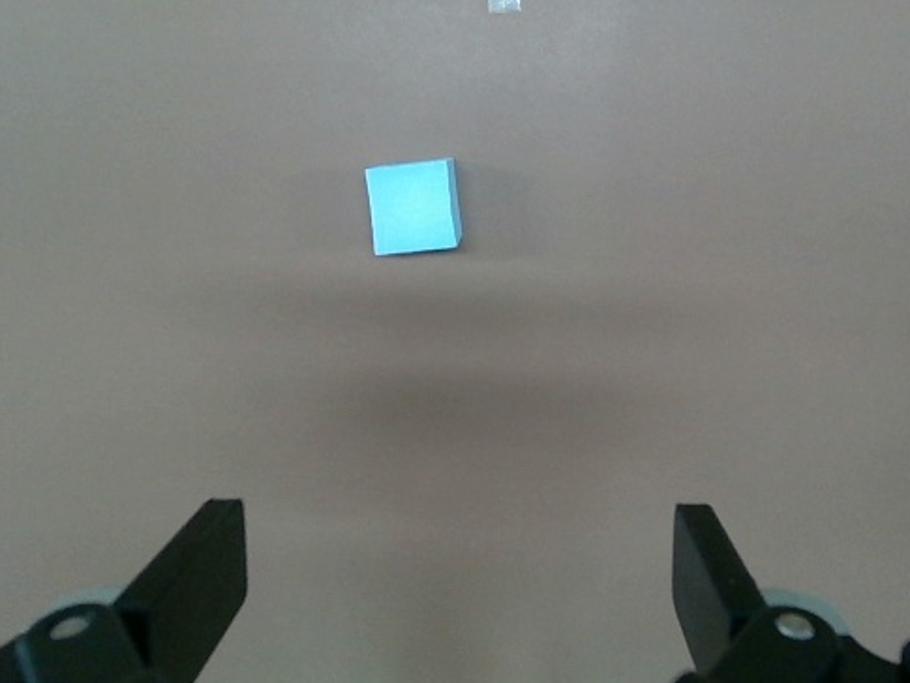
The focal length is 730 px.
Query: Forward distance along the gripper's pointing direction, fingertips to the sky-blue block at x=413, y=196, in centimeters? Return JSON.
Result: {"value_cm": 35.6}
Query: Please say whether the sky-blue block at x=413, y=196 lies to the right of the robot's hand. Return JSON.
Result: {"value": false}
